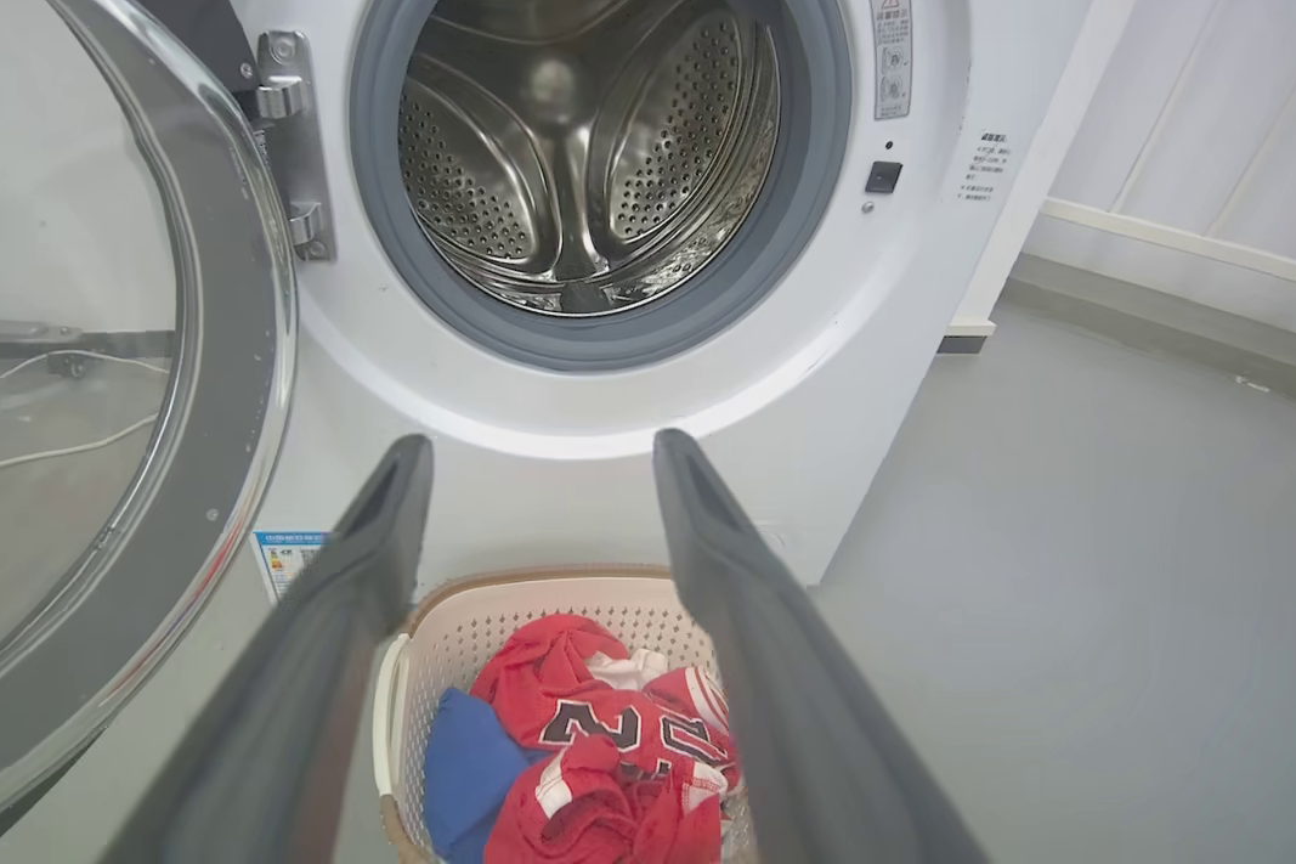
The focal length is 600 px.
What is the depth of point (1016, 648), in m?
0.67
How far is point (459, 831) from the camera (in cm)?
43.4
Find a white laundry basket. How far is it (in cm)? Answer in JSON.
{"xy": [468, 616], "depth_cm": 53.2}
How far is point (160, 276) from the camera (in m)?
0.28
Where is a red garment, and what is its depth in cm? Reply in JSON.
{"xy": [581, 817], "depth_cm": 41.8}
